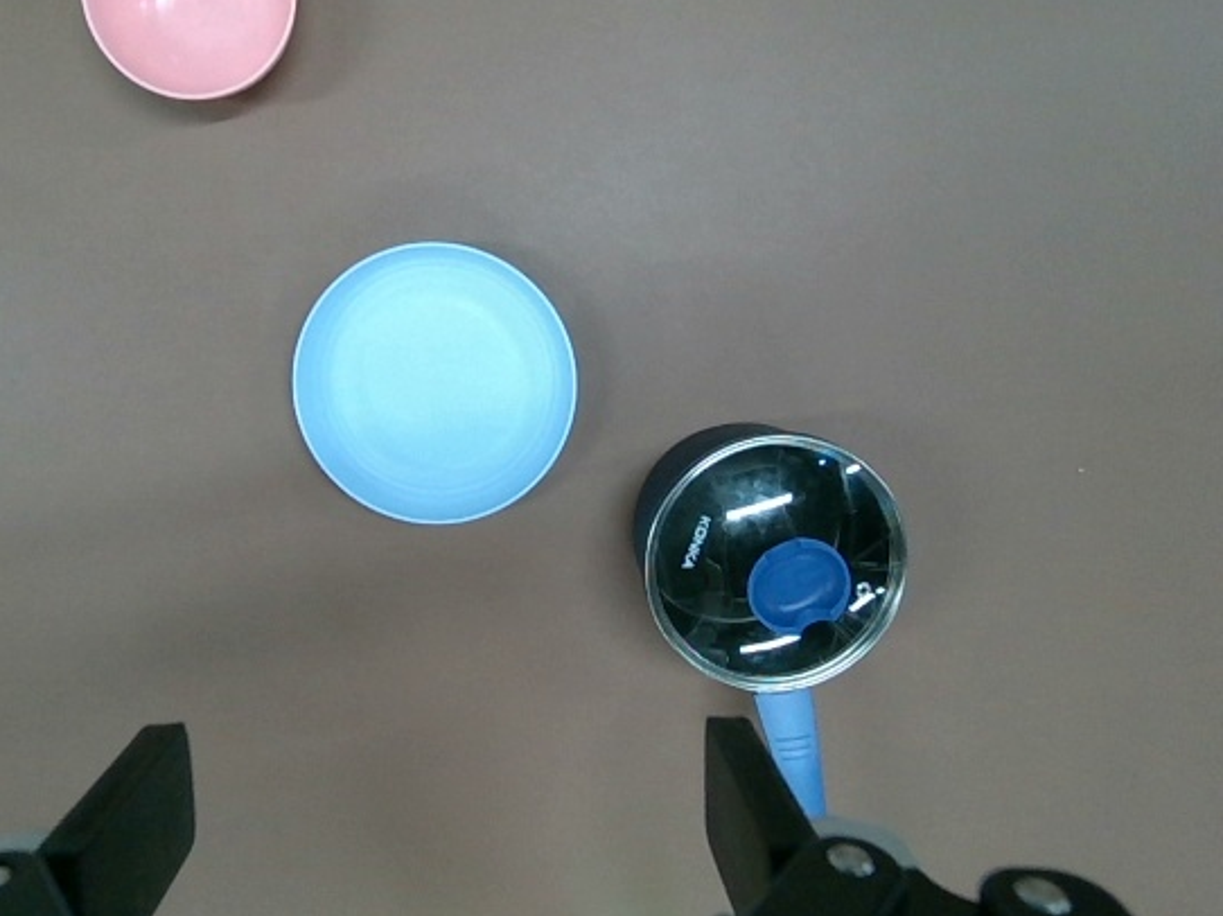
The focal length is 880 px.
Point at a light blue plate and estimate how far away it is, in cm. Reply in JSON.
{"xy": [434, 386], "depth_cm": 63.0}
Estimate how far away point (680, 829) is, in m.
0.672
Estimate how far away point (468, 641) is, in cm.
65.5
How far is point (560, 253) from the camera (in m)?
0.620
